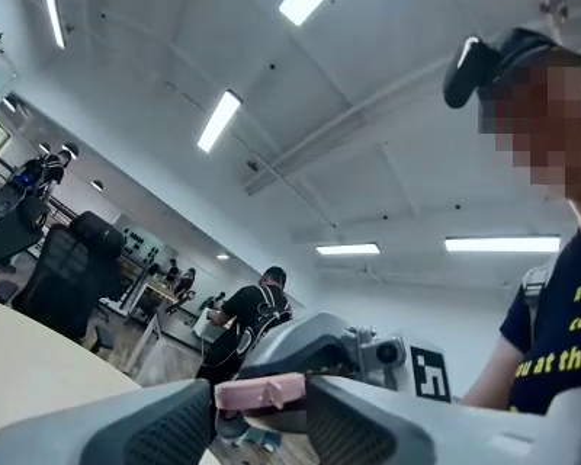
**Work out how far the small pink tape measure at (260, 391) is from the camera's viewpoint.
A) 9 cm
B) 19 cm
C) 41 cm**
A

**Can you tell how far the spot at (368, 191) is from the camera?
A) 105 cm
B) 183 cm
C) 319 cm
D) 60 cm**
C

**Estimate the real-world distance between the small pink tape measure at (260, 391) and the spot at (283, 255).
A) 488 cm
B) 1715 cm
C) 915 cm
D) 261 cm**
A

**the spot at (283, 255) vs the spot at (376, 225), which is further away
A) the spot at (376, 225)
B) the spot at (283, 255)**
B

